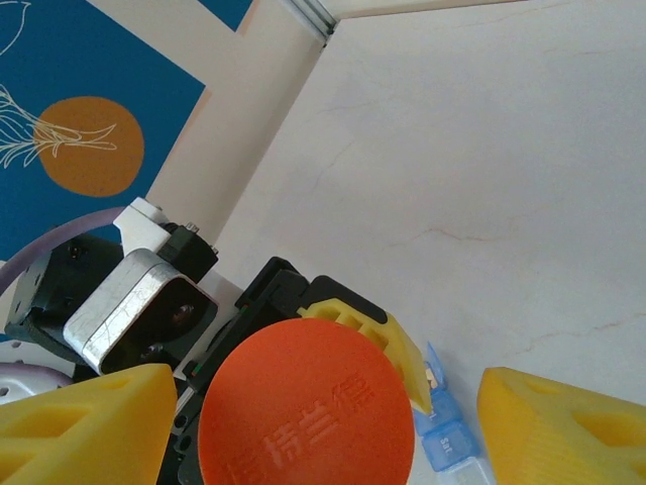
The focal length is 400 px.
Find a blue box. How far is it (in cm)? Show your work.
Pixel: (451, 444)
Endpoints: (426, 455), (472, 435)
Size in the image = sqrt((472 - 426)^2 + (455 - 435)^2) = 50 px
Actual size: about 4.2 cm
Distance = focal length * actual size / size in the image = 400 * 4.2 / 50 = 33.6 cm
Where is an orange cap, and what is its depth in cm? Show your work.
Pixel: (306, 406)
Endpoints: (204, 401), (408, 401)
Size in the image = 408 - 204 = 204 px
Actual size: about 4.7 cm
Distance = focal length * actual size / size in the image = 400 * 4.7 / 204 = 9.2 cm
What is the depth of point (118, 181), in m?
0.68
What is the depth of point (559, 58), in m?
0.41
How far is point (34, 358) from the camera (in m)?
0.26
